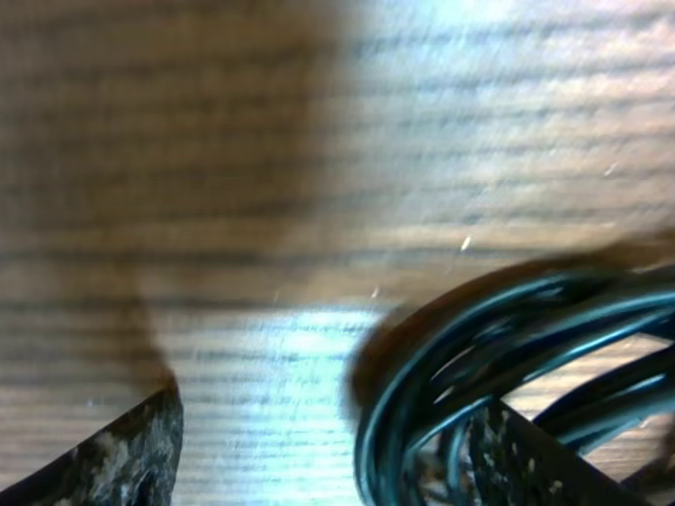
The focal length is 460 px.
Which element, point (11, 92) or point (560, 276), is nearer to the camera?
point (11, 92)

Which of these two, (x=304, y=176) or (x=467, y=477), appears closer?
(x=304, y=176)

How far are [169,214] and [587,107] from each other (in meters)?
0.074

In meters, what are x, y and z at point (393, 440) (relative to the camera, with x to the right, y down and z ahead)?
(0.012, 0.041, 0.098)

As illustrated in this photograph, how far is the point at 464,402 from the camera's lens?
0.094 m

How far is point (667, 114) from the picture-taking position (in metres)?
0.080

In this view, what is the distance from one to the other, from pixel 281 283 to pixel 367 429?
39mm

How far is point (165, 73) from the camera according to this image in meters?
0.069

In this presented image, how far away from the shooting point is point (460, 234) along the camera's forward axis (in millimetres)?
86

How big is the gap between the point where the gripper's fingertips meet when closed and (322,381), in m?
0.007

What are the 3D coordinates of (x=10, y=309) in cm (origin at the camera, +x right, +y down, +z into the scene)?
(-6.0, 1.0, 8.2)

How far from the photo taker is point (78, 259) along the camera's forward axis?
7.9 cm

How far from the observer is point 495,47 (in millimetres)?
72

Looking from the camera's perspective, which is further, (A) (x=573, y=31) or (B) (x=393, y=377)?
(B) (x=393, y=377)

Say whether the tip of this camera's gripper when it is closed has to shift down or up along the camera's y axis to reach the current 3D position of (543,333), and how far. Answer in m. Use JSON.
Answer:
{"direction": "up", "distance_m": 0.018}

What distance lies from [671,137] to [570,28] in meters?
0.029

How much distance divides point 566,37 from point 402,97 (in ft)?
0.091

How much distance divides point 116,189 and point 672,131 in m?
0.098

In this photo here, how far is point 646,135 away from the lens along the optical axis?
81 mm

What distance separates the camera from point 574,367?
103 millimetres

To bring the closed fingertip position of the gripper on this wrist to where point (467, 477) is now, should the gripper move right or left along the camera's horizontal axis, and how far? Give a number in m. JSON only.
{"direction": "right", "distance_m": 0.032}

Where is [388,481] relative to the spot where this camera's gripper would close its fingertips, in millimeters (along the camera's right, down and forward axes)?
(14, 17, 7)

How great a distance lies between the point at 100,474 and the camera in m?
0.063

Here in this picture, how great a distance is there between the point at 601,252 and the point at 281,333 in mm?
65

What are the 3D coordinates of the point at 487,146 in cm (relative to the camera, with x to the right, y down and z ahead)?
(2.6, -1.8, 7.9)
